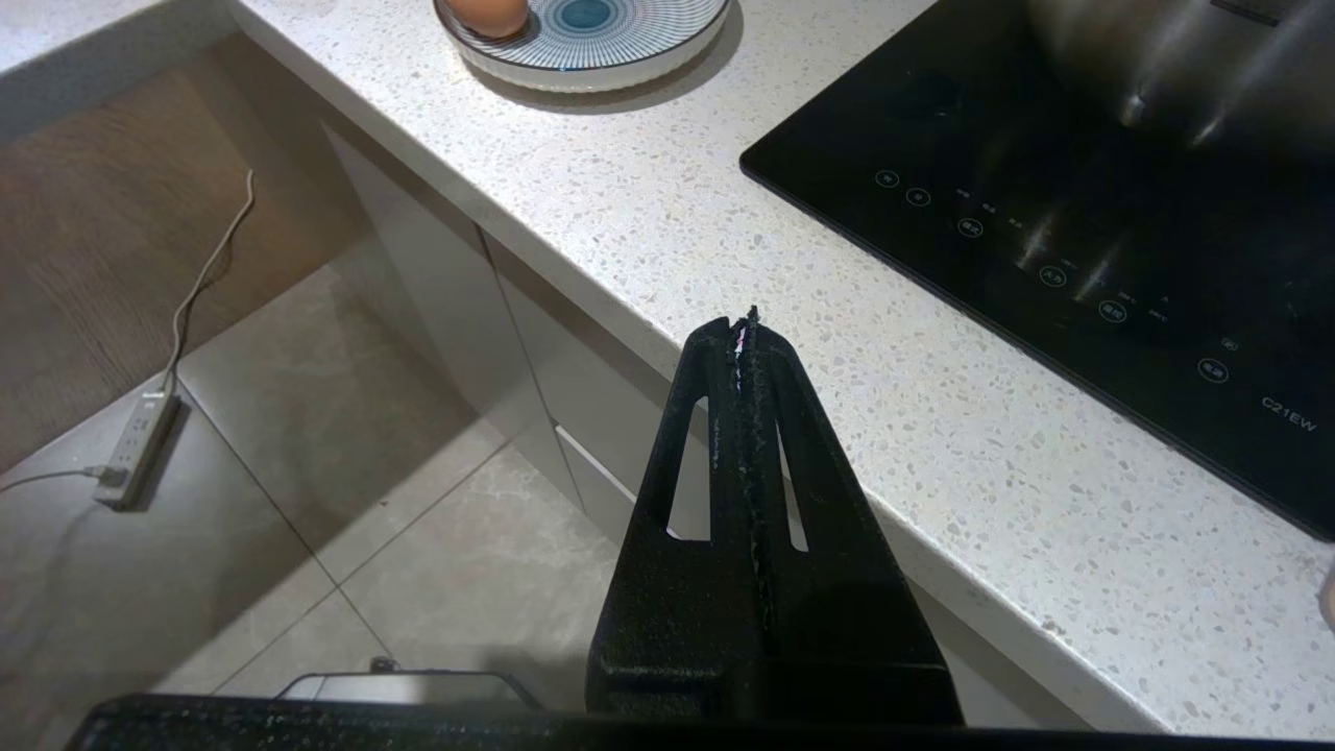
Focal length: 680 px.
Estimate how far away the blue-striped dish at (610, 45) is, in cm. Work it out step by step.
Actual size ≈ 13.9 cm
Endpoints: (457, 45), (706, 45)
Size in pixels = 706 − 457 = 249 px
Depth = focal length × actual size / size in pixels = 680 × 13.9 / 249 = 38.0 cm
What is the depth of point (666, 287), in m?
0.321
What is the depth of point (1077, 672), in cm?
24.1
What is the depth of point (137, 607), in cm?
104.7
